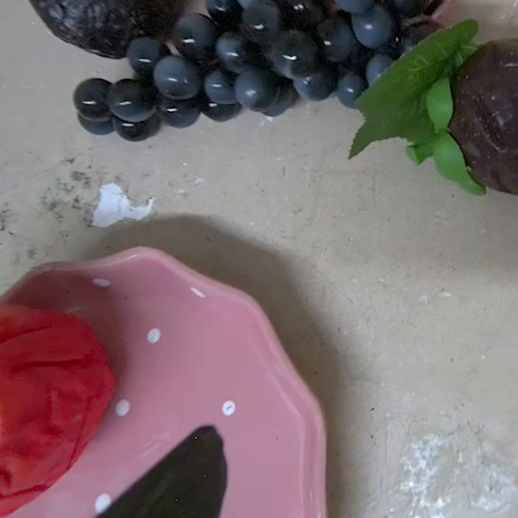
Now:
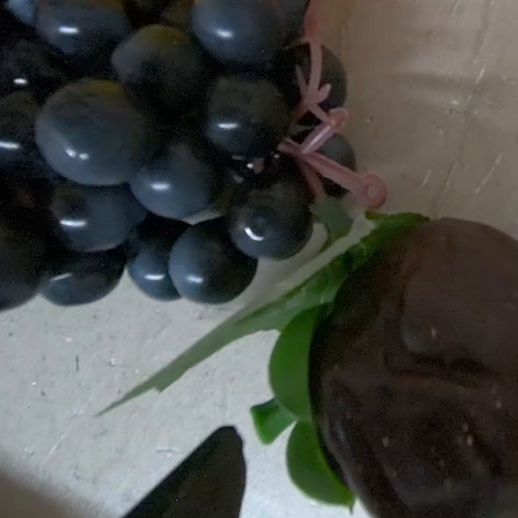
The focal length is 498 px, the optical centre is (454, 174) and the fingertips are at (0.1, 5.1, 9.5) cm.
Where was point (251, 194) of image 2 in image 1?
[411, 31]
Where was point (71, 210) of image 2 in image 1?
[328, 36]
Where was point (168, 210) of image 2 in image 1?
[369, 42]
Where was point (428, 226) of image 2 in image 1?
[500, 41]
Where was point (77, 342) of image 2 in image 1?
[283, 159]
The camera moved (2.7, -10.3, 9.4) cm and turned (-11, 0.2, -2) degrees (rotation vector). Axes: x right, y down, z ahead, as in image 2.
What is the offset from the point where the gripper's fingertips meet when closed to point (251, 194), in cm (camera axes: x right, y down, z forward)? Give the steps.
Match in image 1: (411, 31)
Lens distortion: small, but non-square pixels can throw off triangulation
Depth ≈ 10.6 cm
Right of the camera = (x - centre x) * depth / focal length = (251 - 454) * 10.6 / 498 = -4.3 cm
Down from the camera = (y - centre y) * depth / focal length = (194 - 174) * 10.6 / 498 = 0.4 cm
From the fingertips = (right, down, depth) - fingertips = (-4.3, 0.4, 10.6) - (0.1, 5.1, 9.5) = (-4.4, -4.7, 1.1) cm
Would closing now pinch that exact spot? no
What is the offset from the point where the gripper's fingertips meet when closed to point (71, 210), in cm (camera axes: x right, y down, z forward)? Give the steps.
Match in image 1: (328, 36)
Lens distortion: small, but non-square pixels can throw off triangulation
Depth ≈ 10.0 cm
Right of the camera = (x - centre x) * depth / focal length = (71 - 454) * 10.0 / 498 = -7.7 cm
Down from the camera = (y - centre y) * depth / focal length = (210 - 174) * 10.0 / 498 = 0.7 cm
From the fingertips = (right, down, depth) - fingertips = (-7.7, 0.7, 10.0) - (0.1, 5.1, 9.5) = (-7.8, -4.4, 0.5) cm
Would closing now pinch that exact spot? no
